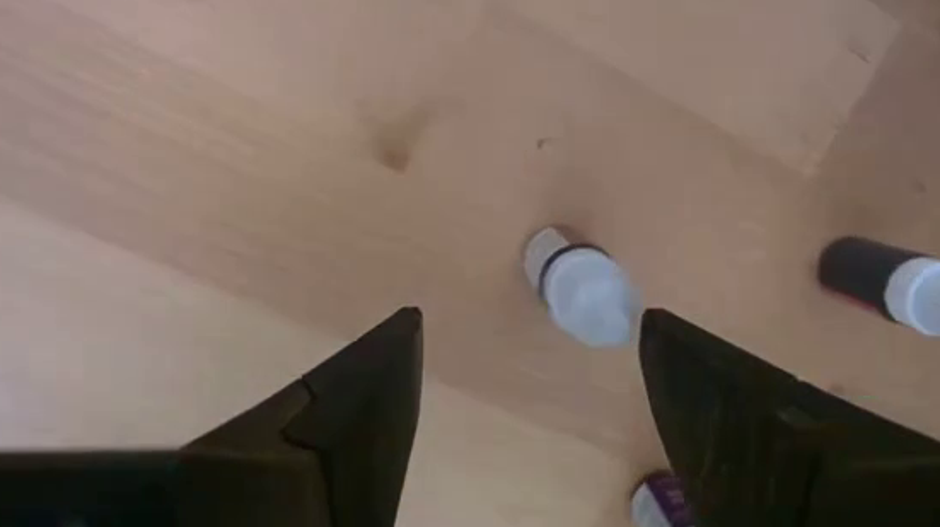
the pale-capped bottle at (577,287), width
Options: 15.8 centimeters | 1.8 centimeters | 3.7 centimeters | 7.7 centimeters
1.8 centimeters
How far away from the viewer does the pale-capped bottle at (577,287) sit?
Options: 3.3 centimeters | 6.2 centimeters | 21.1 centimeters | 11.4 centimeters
11.4 centimeters
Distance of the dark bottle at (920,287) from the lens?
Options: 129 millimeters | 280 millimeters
129 millimeters
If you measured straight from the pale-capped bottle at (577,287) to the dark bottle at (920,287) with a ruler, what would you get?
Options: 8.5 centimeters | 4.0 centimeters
8.5 centimeters
